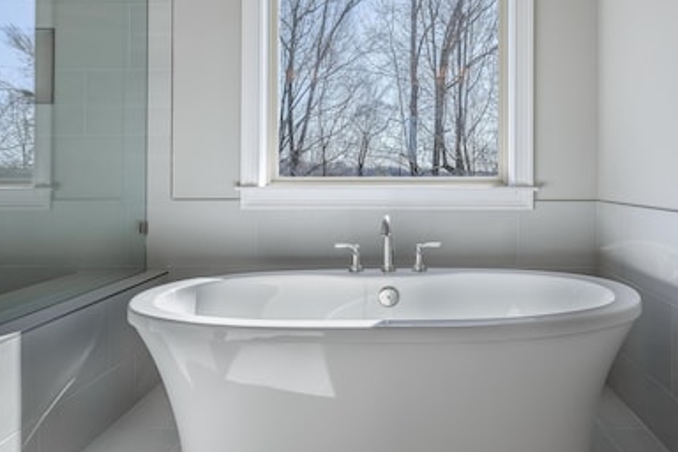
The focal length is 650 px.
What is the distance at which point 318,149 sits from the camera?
2.99 meters

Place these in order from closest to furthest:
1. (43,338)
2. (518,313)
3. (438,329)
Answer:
(438,329)
(43,338)
(518,313)

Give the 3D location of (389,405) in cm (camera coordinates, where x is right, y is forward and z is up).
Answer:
(13, 168, -45)

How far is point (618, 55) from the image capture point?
2.46 metres

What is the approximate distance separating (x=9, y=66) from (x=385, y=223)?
1.39 m

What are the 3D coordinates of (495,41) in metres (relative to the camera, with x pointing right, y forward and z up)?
(0.72, 2.88, 0.84)

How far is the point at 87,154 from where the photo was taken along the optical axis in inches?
98.8

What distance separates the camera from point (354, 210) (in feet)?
9.30

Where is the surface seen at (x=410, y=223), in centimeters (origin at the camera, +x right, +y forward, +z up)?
(31, 282, 1)

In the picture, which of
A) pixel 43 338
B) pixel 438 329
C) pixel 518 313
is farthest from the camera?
pixel 518 313

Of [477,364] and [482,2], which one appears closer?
[477,364]

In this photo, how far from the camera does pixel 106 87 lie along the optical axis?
2.61m

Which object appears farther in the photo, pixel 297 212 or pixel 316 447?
pixel 297 212

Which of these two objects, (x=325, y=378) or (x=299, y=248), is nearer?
(x=325, y=378)

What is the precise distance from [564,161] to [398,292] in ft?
3.07

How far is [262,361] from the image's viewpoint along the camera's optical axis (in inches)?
65.9

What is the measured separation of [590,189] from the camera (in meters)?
2.76

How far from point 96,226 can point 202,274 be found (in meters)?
0.51

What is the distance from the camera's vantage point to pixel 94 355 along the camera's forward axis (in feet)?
7.86

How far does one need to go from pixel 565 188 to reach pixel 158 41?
189cm

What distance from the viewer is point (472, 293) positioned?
101 inches

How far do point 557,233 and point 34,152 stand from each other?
2.04m

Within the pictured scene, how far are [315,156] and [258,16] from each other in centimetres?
66
